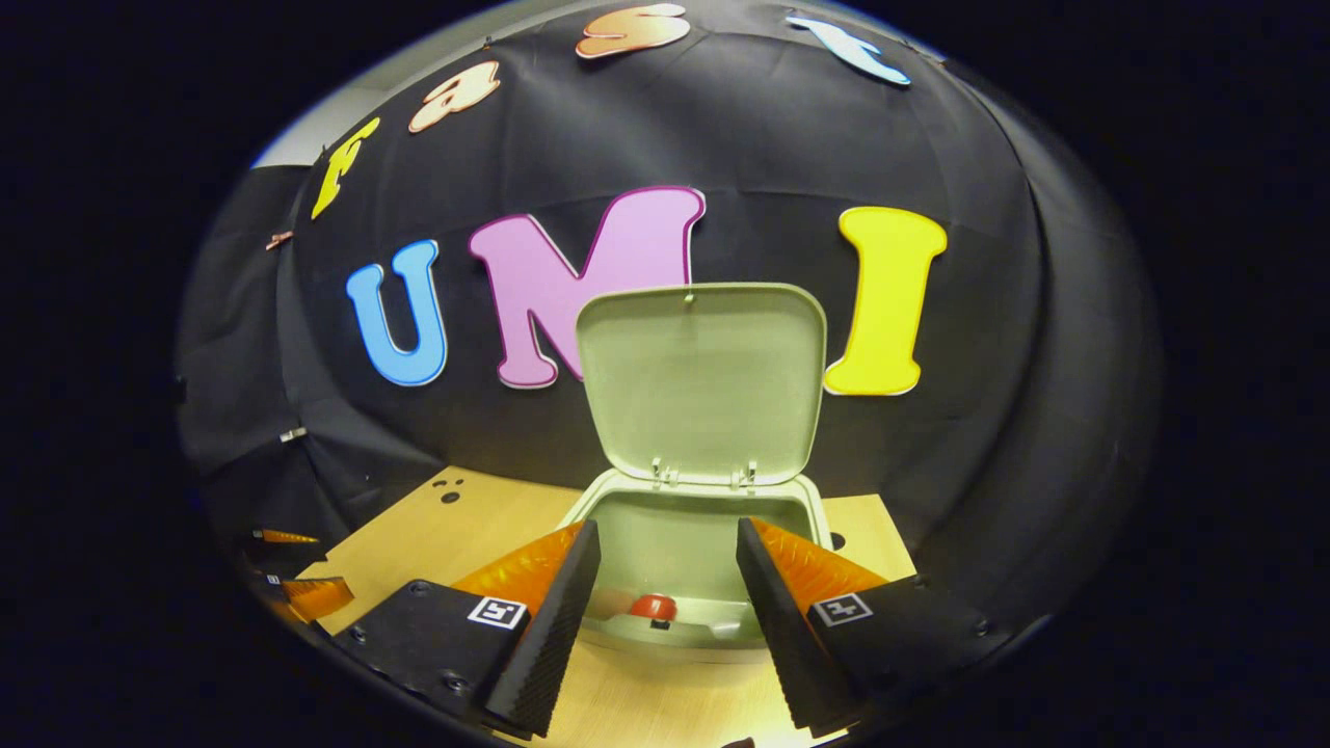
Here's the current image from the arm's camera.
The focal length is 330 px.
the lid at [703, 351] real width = 19.4 cm
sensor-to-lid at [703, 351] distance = 24.8 cm
